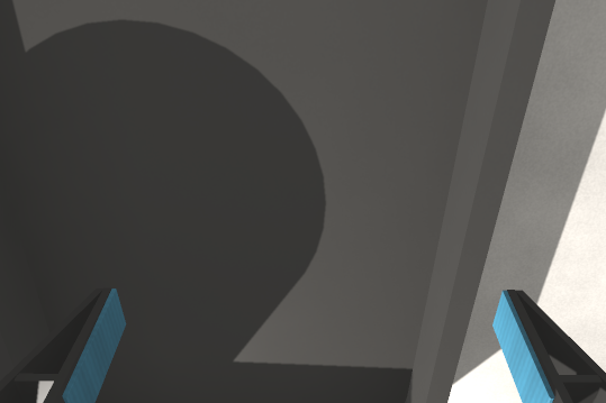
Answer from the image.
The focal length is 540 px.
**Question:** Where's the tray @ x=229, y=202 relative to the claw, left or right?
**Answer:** To bring the tool in line with the tray @ x=229, y=202, nudge it left.

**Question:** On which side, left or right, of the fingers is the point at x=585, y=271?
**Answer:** To reach the point at x=585, y=271, the hand has to go right.

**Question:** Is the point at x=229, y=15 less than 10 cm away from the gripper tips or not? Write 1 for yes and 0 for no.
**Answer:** 1

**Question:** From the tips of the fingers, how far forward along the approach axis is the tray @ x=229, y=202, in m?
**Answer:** For the fingertips to be even with the tray @ x=229, y=202, the arm must advance 0.058 m.

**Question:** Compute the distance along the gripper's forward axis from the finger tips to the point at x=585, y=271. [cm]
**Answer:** The along-axis distance from the fingertips to the point at x=585, y=271 works out to 5.8 cm.

